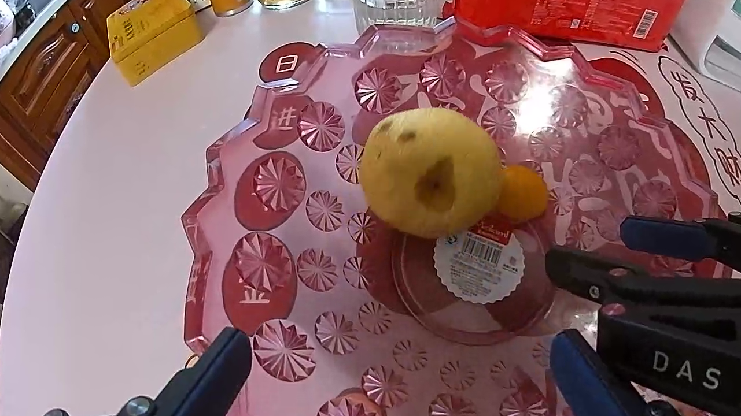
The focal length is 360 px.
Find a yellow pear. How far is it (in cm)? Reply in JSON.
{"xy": [428, 164], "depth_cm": 16.1}
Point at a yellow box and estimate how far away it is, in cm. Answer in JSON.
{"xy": [155, 26], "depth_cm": 26.4}
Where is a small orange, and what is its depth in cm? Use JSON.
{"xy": [522, 201], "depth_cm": 19.4}
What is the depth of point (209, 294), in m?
0.128
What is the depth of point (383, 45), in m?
0.197
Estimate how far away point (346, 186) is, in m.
0.202
